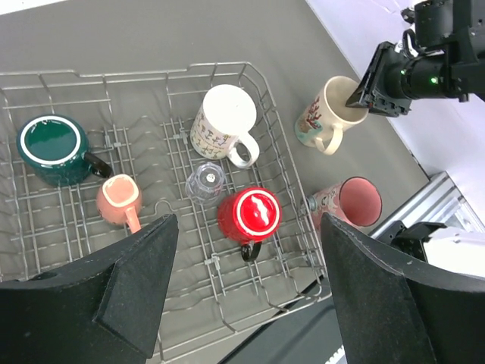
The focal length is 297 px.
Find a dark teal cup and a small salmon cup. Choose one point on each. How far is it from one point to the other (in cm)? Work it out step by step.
Dark teal cup: pixel (52, 145), depth ≈ 39.7 cm
Small salmon cup: pixel (118, 199), depth ≈ 40.3 cm
Difference across the image ≈ 11.4 cm
Depth difference = 40.3 - 39.7 = 0.6 cm
Total distance = √(difference across the image² + depth difference²) = √(11.4² + 0.6²) = 11.4 cm
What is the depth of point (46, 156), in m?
0.390
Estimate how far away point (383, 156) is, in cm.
69.5
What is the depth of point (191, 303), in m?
0.486
